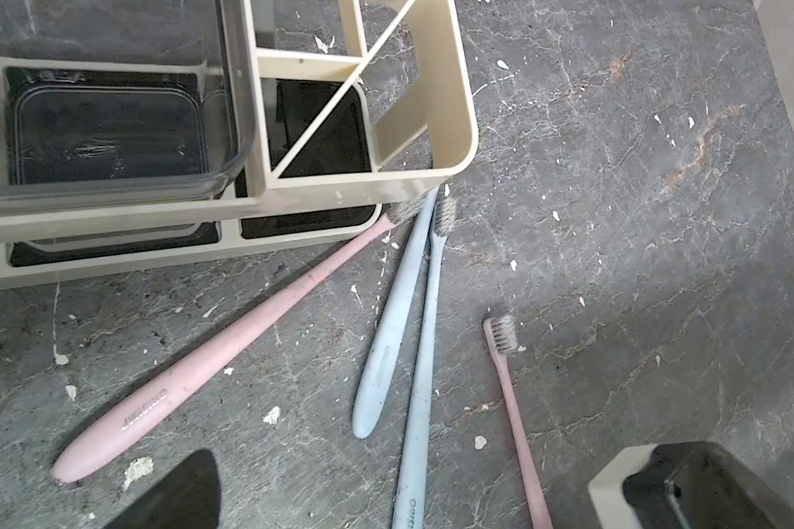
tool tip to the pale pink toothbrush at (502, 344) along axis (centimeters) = 16.0
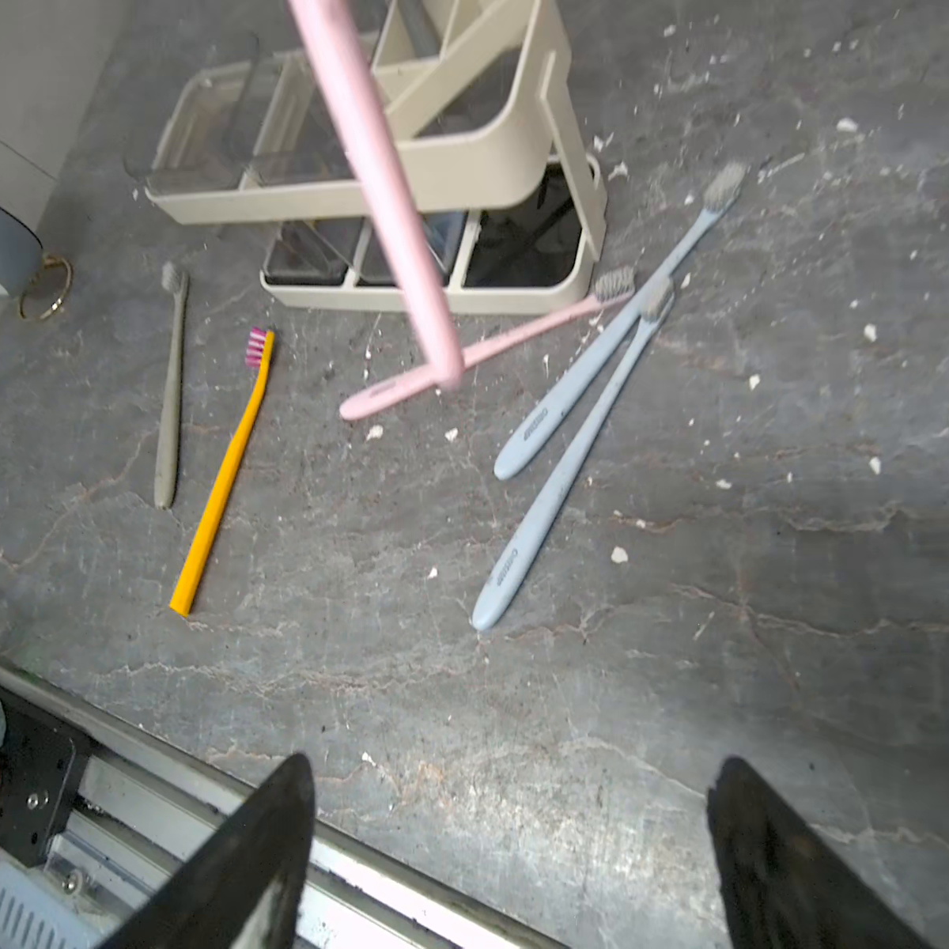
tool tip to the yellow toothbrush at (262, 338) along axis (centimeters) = 28.6
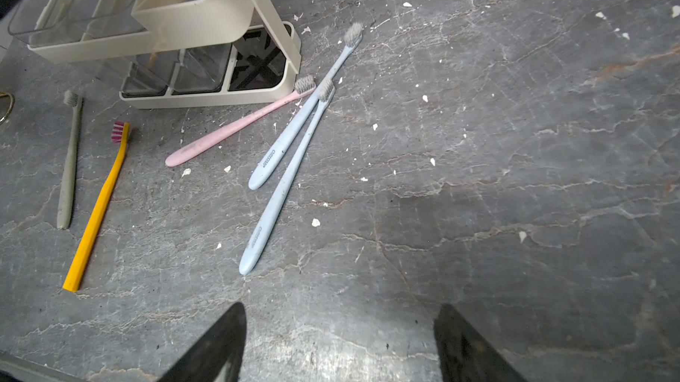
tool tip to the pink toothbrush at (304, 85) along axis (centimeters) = 19.5
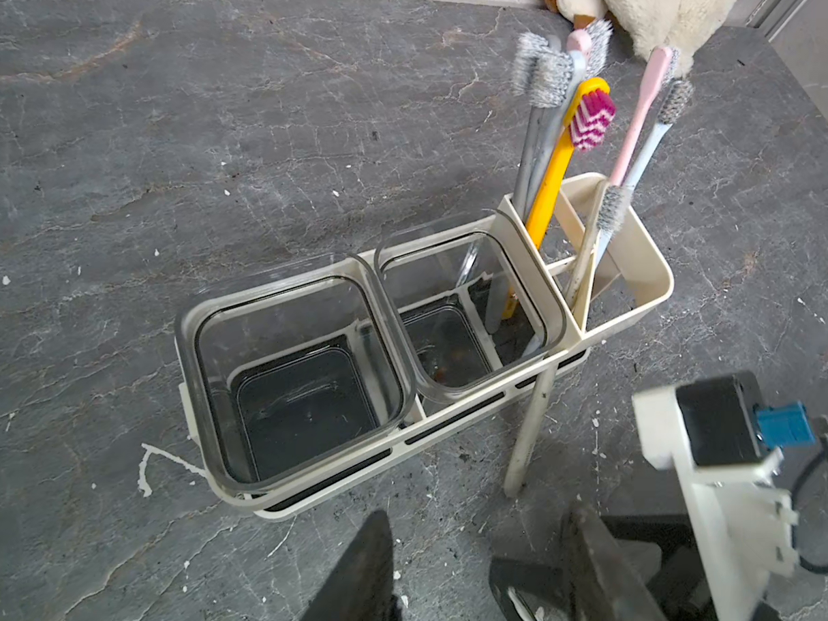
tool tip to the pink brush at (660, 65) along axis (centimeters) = 17.6
